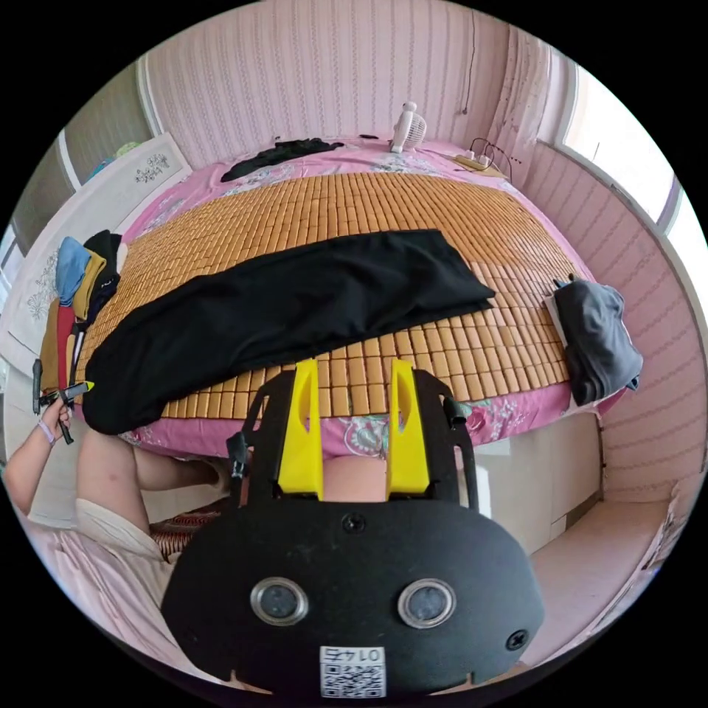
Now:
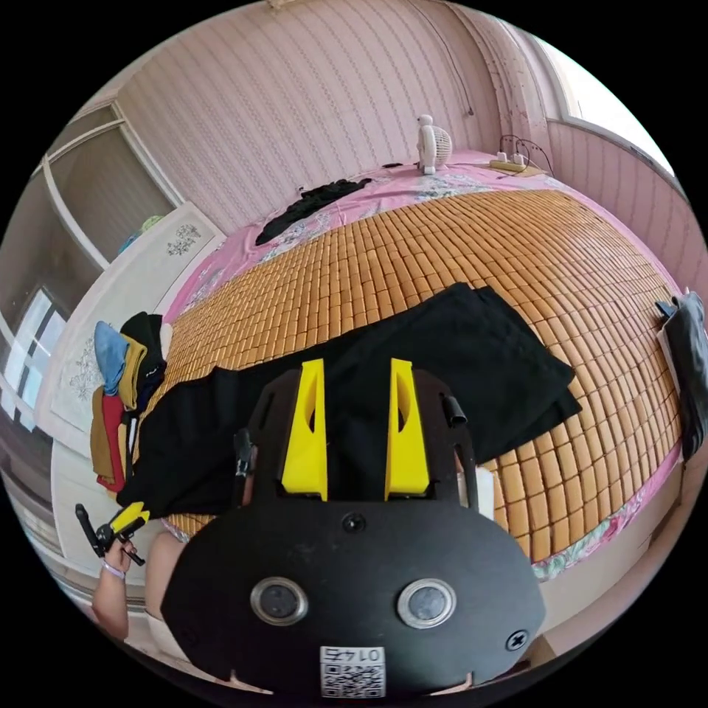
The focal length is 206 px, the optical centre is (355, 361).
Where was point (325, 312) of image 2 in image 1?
[267, 236]
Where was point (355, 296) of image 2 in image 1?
[292, 228]
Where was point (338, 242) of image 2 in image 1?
[293, 189]
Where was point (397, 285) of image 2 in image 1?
[325, 225]
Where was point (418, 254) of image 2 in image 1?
[349, 208]
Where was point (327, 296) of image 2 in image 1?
[272, 226]
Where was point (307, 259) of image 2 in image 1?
[263, 198]
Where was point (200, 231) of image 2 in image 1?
[169, 162]
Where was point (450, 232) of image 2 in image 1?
[382, 198]
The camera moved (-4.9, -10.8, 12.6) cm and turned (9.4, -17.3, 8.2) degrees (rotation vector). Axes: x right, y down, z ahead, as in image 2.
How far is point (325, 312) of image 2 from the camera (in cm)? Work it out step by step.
Match in image 1: (267, 236)
Lens distortion: too large to triangulate
Depth by eye ≈ 38.9 cm
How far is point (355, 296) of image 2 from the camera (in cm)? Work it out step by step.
Match in image 1: (292, 228)
Lens distortion: too large to triangulate
Depth by eye ≈ 38.1 cm
